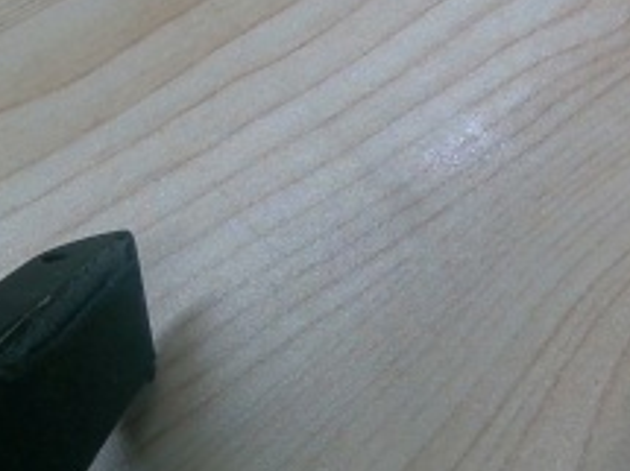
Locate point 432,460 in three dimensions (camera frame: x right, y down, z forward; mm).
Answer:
(17, 33, 91)

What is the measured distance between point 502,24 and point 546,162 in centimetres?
3.1

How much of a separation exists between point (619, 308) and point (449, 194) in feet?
0.112

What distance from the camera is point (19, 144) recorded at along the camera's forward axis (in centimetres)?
12.2

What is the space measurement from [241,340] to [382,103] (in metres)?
0.050

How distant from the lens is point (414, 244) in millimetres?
106

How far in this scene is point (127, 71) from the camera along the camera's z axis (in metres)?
0.126

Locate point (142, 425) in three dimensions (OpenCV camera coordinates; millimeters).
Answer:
(-26, 29, 99)

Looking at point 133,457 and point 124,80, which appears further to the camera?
point 124,80

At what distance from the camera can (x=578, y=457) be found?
88 millimetres

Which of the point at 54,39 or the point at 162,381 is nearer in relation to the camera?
the point at 162,381

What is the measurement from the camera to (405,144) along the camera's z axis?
0.372ft

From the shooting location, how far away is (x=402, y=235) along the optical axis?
0.107 metres

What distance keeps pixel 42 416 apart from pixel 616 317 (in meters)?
0.081

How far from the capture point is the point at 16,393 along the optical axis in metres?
0.064

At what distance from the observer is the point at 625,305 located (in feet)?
0.317

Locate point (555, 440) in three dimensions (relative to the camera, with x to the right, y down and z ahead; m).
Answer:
(0.036, 0.031, 0.090)

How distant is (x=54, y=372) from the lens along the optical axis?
70 mm

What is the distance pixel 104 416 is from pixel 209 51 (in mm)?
74

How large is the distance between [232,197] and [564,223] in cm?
5.7

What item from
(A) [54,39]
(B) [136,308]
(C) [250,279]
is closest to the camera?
(B) [136,308]

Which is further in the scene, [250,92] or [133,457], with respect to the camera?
[250,92]

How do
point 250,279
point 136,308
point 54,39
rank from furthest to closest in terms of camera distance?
point 54,39
point 250,279
point 136,308
